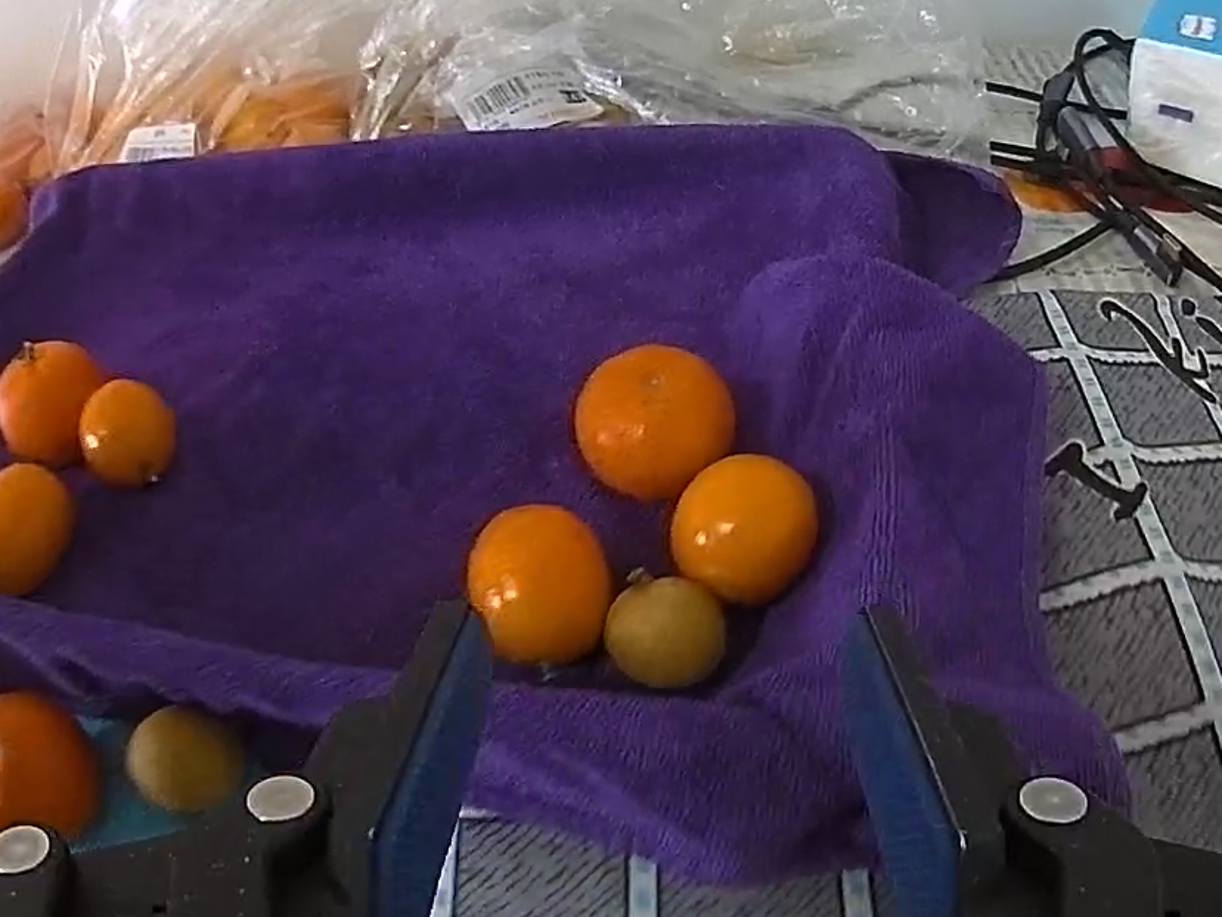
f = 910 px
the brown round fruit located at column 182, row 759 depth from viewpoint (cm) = 17
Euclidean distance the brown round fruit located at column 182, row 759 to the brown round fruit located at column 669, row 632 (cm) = 11
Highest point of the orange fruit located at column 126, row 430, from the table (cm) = 3
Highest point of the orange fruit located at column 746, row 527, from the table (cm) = 3
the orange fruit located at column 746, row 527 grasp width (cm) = 3
